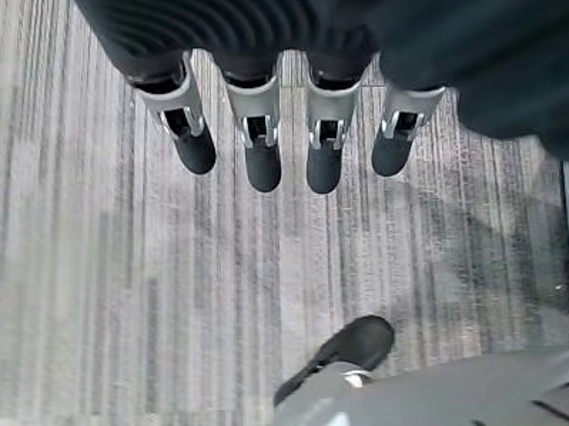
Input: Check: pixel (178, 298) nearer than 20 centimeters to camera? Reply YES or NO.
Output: NO.
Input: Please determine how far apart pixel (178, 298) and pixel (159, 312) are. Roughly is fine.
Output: About 3 centimeters apart.
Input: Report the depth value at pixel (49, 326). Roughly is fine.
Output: About 56 centimeters from the camera.
